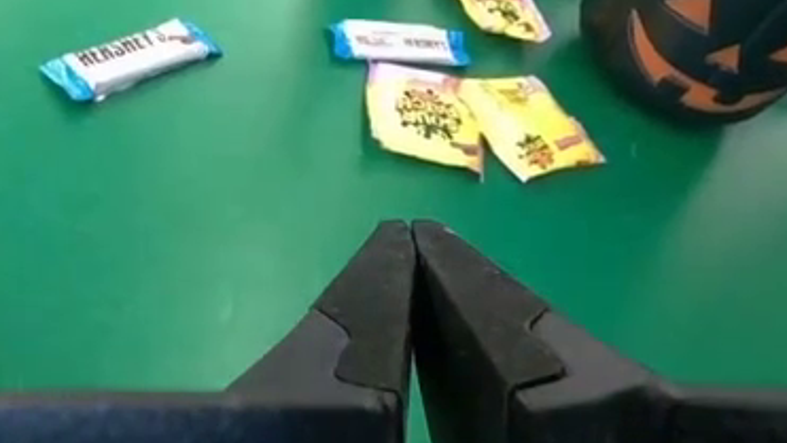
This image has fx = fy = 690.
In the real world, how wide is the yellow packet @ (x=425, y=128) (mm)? ~68 millimeters
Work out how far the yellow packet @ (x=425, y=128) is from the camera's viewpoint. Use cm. ~39 centimeters
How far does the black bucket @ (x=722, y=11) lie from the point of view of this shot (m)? ~0.39 meters
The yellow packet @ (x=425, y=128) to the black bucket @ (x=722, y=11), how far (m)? ~0.18 meters
